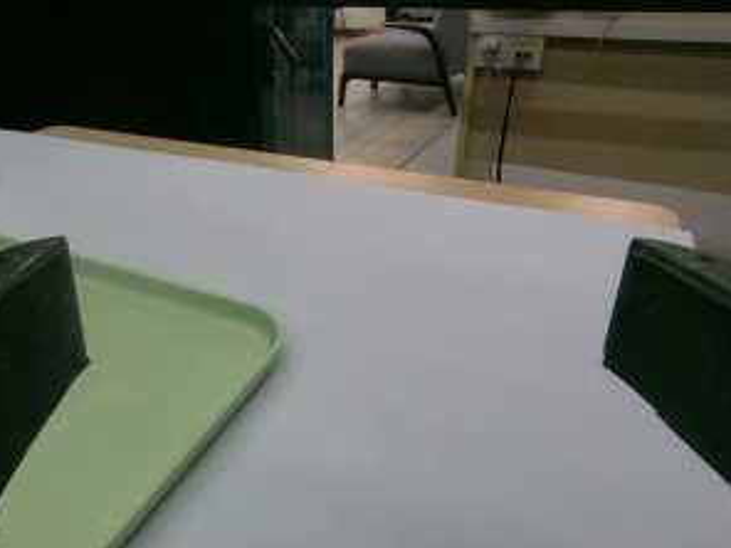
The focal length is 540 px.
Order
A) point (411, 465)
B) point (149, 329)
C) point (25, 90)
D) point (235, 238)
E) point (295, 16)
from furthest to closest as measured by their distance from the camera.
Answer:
point (295, 16), point (25, 90), point (235, 238), point (149, 329), point (411, 465)

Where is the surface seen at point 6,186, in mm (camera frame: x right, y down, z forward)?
(-355, -87, 497)

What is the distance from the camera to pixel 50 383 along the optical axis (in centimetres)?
7.8

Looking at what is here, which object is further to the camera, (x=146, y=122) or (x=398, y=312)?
(x=146, y=122)

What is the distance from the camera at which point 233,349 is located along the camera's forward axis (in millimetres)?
276

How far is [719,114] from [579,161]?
317 mm

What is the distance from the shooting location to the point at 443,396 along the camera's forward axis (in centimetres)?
25.8

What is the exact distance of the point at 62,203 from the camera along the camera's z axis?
1.505 ft

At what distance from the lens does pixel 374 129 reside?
322.1cm

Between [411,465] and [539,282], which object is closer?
[411,465]

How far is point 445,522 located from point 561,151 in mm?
1476

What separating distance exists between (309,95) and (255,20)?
489 mm

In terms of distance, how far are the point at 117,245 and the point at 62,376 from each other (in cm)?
33.5

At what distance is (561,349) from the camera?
0.964 feet

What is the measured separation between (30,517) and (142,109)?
1.432 m

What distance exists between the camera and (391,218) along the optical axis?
1.426ft

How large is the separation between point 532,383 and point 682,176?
141.1 cm

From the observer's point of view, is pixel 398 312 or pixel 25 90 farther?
pixel 25 90

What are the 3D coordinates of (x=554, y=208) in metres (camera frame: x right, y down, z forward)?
(0.183, -0.064, 0.544)

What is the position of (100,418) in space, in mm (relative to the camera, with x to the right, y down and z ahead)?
(-120, 65, 231)

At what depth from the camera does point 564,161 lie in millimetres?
1530

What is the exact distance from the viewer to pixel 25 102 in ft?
3.652

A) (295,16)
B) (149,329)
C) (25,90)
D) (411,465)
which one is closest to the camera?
(411,465)
